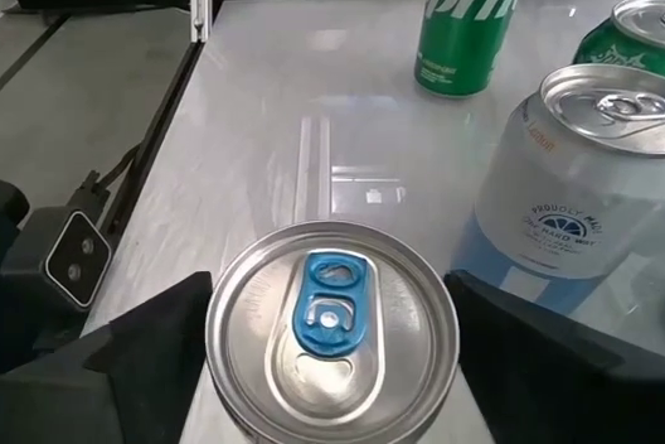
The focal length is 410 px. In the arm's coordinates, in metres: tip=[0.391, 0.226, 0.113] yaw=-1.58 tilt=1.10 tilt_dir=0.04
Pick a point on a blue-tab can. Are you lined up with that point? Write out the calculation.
Blue-tab can: pixel (331, 329)
Where the gripper would land if it went straight down: (331, 286)
Gap right in the image: about -0.001 m
Gap up in the image: about -0.022 m
Image right, in the arm's axes = (cos(yaw), sin(yaw)) = (cos(-1.58), sin(-1.58)) = (-0.009, -1.000)
Image up, in the arm's axes = (-sin(yaw), cos(yaw)) = (1.000, -0.009)
Move = gap right * image right + gap up * image up = -0.001 * (-0.009, -1.000) + (-0.022) * (1.000, -0.009) = (-0.022, 0.001) m
Target = tip + move = (0.391, 0.226) + (-0.022, 0.001) = (0.369, 0.227) m
Distance to move = sqrt((-0.022)^2 + 0.001^2) = 0.022 m
Lined up (within 0.02 m)? 0.022 >= 0.02, so no
